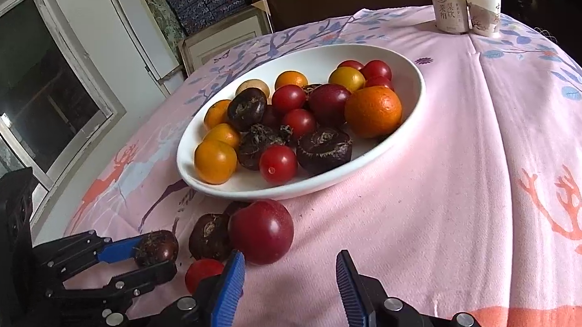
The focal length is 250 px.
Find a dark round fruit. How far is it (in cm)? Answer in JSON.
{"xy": [326, 148], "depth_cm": 16.9}
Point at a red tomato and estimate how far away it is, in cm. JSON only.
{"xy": [261, 231], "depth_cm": 14.1}
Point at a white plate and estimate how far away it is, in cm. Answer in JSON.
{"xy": [317, 62], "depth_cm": 30.1}
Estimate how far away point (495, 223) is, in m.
0.114
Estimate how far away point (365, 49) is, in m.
0.257
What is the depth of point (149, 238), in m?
0.180
